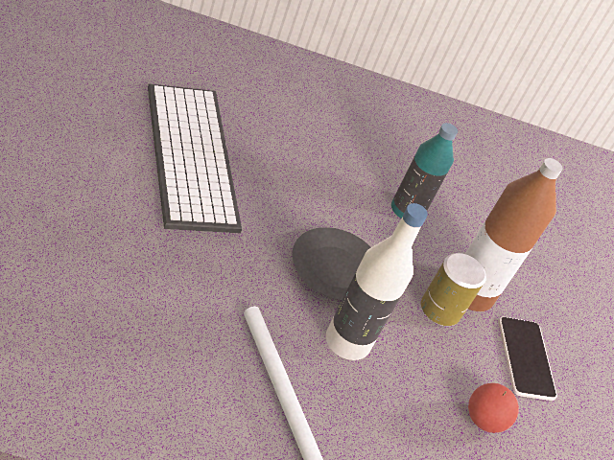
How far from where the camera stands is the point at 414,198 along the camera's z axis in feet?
5.583

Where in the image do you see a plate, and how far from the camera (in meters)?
[328, 259], 1.610 meters

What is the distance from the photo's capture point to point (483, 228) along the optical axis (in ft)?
5.101

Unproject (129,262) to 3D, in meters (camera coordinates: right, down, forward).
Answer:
(-0.279, 0.050, 1.486)

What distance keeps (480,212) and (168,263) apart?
641 millimetres

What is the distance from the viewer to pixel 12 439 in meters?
1.229

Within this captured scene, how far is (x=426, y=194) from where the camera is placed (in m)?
1.692

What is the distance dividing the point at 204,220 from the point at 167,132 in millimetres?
214

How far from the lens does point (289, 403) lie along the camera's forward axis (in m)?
1.362

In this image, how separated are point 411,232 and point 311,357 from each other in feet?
0.926

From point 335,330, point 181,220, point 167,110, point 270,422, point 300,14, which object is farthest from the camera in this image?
point 300,14

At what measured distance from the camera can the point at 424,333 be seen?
1563 mm

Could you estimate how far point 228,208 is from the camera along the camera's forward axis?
1.606 metres

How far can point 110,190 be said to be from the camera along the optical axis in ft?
5.181

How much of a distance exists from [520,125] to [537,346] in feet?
2.062

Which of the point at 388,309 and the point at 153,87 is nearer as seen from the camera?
the point at 388,309

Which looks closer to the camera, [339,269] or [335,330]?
[335,330]

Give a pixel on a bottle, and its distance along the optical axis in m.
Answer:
(426, 171), 1.656 m

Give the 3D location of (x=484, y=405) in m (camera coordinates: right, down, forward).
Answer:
(0.265, 0.264, 1.421)
